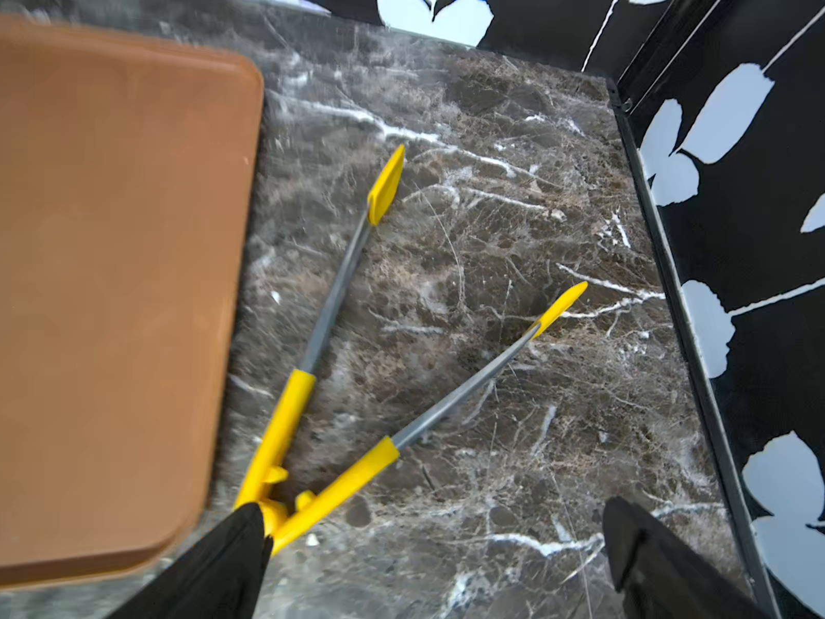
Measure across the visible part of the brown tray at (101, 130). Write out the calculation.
Real size ≈ 39.5 cm
Edges: (104, 31), (104, 574)
Size in pixels = 574 − 31 = 543 px
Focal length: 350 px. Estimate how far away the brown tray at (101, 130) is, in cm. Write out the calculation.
Depth = focal length × real size ÷ size in pixels = 350 × 39.5 ÷ 543 = 25.5 cm
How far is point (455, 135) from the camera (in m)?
0.361
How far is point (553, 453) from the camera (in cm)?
26.5
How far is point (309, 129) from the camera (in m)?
0.323
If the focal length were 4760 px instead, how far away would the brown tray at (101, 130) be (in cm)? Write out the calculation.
Depth = focal length × real size ÷ size in pixels = 4760 × 39.5 ÷ 543 = 346.3 cm
